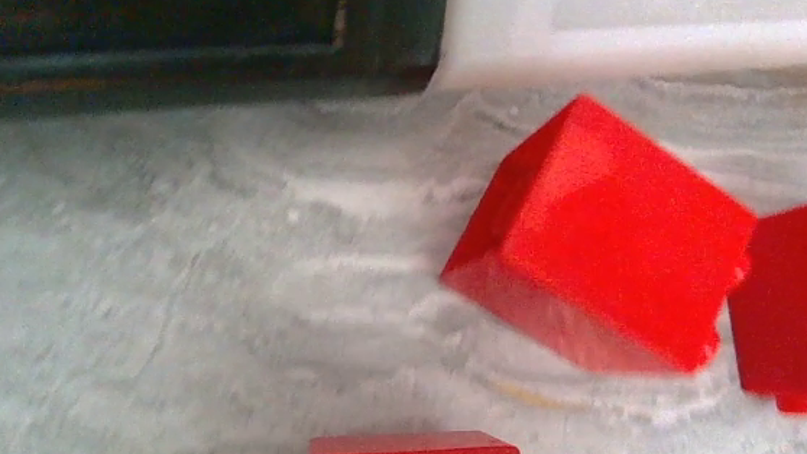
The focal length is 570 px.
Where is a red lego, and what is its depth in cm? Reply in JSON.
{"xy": [599, 246], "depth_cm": 8.8}
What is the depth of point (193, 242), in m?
0.104
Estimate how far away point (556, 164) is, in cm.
8.8
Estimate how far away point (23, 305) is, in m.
0.097
